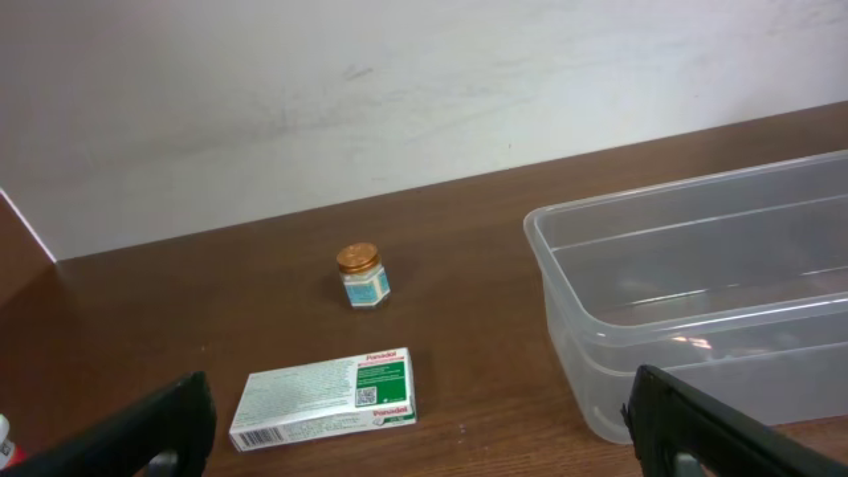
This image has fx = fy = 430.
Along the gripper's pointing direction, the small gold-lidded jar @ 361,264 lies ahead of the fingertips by 26.8 cm.
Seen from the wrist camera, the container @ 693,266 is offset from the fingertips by 20.4 cm to the right.
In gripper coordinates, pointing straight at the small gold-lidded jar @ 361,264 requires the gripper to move down.
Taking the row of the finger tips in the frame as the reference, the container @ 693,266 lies above it.
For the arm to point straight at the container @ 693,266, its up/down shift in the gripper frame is 8.9 cm down.
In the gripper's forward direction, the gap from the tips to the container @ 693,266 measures 21.2 cm.
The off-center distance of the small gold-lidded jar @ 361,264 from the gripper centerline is 5.8 cm to the left.
